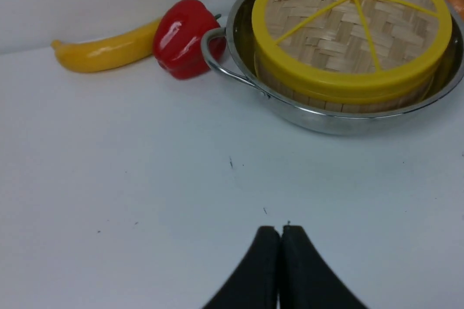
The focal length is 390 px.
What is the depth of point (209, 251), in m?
0.367
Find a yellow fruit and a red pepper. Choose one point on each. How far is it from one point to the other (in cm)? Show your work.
Yellow fruit: pixel (104, 54), depth ≈ 47.9 cm
Red pepper: pixel (188, 20), depth ≈ 46.2 cm
Offset across the image ≈ 11.0 cm
Depth offset = 47.9 − 46.2 = 1.7 cm
Total distance = √(offset across the image² + depth offset²) = √(11.0² + 1.7²) = 11.1 cm
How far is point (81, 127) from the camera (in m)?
0.450
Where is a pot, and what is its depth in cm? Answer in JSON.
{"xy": [335, 123], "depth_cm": 39.5}
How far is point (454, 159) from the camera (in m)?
0.430
